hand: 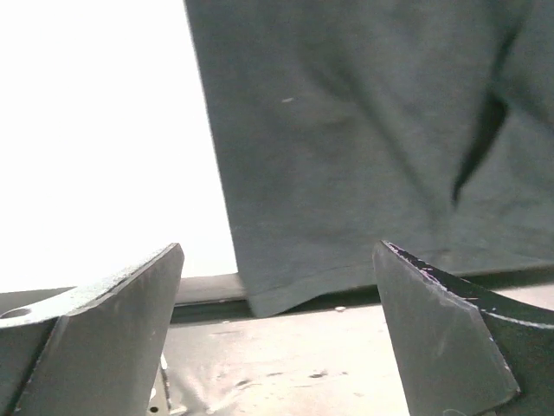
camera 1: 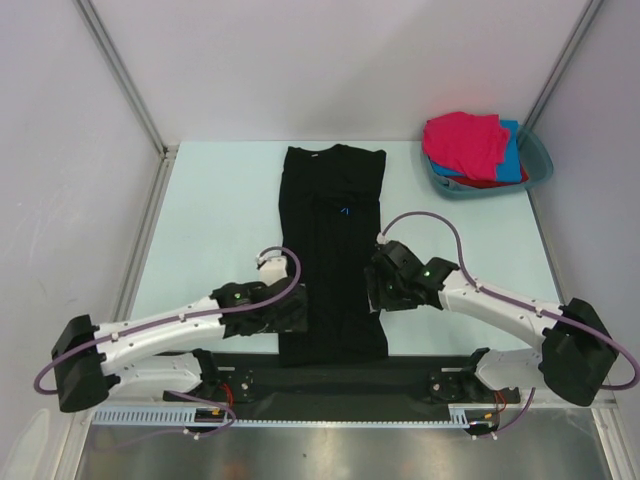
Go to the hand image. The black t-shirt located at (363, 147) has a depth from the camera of 8.0 inches.
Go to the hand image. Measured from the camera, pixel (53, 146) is 7.4 inches away.
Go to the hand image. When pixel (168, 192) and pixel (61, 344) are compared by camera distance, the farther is pixel (168, 192).
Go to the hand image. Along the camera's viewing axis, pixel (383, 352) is 10.4 inches out.
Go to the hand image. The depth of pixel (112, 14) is 6.6 inches.
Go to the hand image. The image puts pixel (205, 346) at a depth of 9.6 inches.
